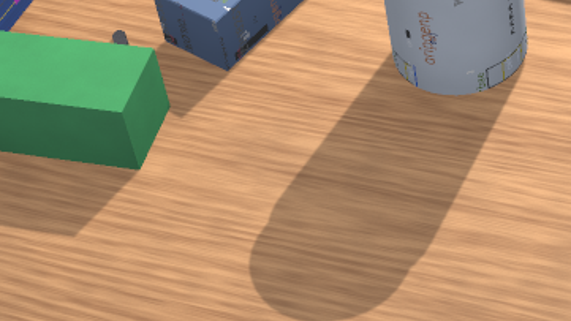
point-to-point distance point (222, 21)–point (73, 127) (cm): 10.5
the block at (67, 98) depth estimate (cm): 101.1
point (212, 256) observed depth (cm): 97.9
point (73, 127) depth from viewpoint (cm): 102.0
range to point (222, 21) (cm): 104.9
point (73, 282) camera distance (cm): 98.2
